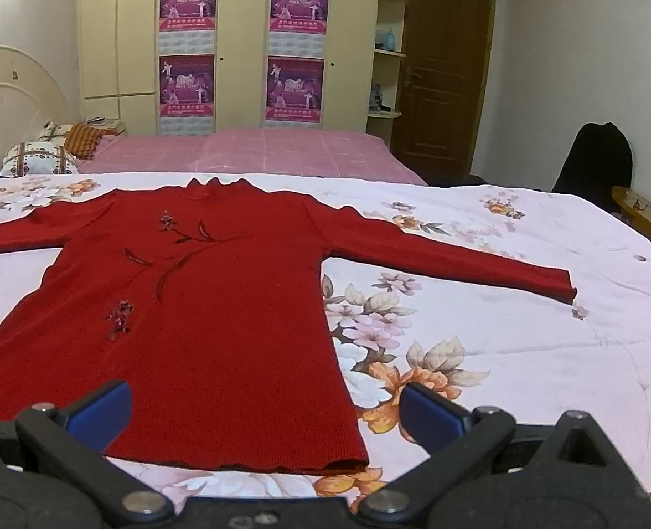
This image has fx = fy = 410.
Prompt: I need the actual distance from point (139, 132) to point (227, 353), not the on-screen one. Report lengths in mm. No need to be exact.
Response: 2828

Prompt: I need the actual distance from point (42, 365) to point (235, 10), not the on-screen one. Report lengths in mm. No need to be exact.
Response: 2767

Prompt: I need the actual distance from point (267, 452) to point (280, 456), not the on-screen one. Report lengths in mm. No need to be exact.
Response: 11

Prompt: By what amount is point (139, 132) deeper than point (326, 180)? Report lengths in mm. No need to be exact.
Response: 1865

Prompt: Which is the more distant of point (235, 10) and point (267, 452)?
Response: point (235, 10)

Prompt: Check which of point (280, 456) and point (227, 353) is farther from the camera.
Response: point (227, 353)

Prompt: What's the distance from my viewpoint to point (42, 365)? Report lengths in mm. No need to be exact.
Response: 311

